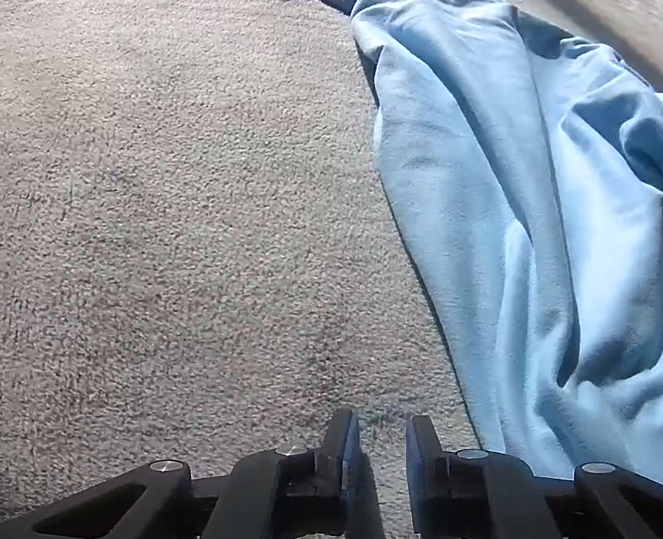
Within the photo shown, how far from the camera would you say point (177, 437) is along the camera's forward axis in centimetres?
15.0

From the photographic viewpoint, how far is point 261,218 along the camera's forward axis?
0.670ft

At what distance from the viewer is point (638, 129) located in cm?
24.0

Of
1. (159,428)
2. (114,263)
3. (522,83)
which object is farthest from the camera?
(522,83)

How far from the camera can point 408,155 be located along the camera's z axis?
8.90 inches

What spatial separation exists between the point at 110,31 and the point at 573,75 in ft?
0.804

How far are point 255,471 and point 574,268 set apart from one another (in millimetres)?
171

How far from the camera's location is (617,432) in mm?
176

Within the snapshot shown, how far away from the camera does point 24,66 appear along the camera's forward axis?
22.3cm

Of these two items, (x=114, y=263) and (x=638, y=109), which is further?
(x=638, y=109)

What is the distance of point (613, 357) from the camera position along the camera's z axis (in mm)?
191

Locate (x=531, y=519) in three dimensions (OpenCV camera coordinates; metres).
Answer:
(0.029, 0.036, 0.074)

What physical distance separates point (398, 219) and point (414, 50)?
0.328 ft

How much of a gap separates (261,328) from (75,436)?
0.218 ft

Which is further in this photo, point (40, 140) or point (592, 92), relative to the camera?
point (592, 92)

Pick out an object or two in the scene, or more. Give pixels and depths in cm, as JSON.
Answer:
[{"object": "bed", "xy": [112, 173], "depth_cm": 19.7}]

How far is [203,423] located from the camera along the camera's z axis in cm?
15.5

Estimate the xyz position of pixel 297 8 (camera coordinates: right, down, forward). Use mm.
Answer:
(-22, -149, 304)
